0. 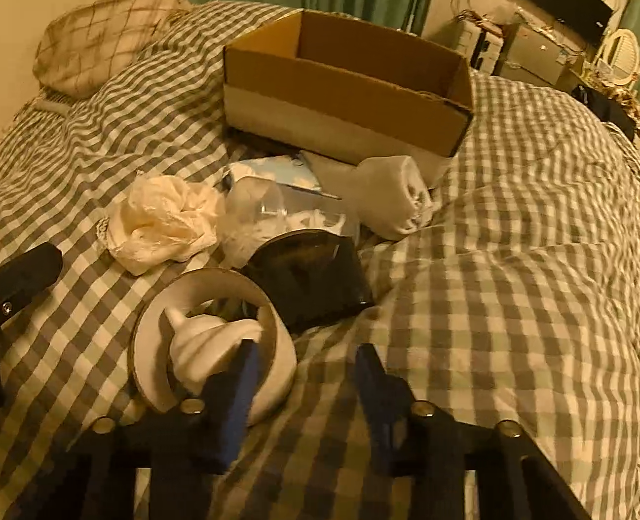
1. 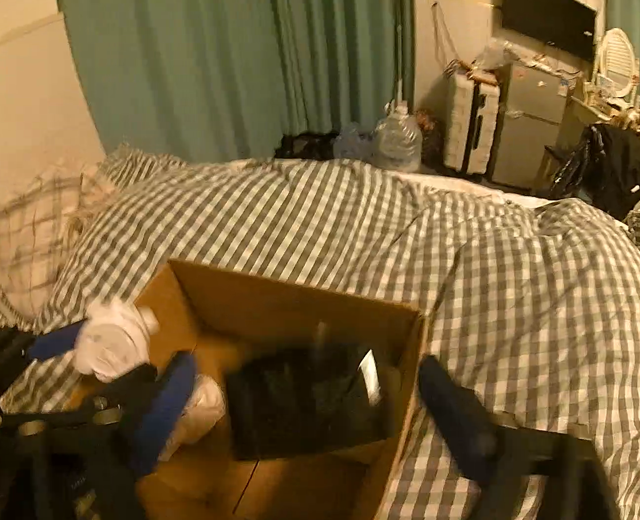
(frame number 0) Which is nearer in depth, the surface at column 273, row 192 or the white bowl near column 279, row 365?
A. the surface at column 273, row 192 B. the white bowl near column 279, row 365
B. the white bowl near column 279, row 365
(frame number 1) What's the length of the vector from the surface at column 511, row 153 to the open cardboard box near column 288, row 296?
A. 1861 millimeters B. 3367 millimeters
A. 1861 millimeters
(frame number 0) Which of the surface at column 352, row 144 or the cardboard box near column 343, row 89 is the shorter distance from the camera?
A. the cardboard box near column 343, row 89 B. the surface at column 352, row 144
A. the cardboard box near column 343, row 89
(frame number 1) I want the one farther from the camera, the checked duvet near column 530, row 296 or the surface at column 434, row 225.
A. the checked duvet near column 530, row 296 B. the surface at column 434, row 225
B. the surface at column 434, row 225
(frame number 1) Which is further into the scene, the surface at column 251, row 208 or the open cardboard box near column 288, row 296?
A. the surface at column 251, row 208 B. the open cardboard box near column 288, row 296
A. the surface at column 251, row 208
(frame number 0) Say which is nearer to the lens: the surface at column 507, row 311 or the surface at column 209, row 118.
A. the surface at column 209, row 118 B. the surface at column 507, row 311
B. the surface at column 507, row 311
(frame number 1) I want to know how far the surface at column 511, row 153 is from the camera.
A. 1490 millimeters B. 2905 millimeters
A. 1490 millimeters
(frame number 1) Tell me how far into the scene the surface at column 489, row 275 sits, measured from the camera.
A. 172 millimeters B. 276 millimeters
B. 276 millimeters
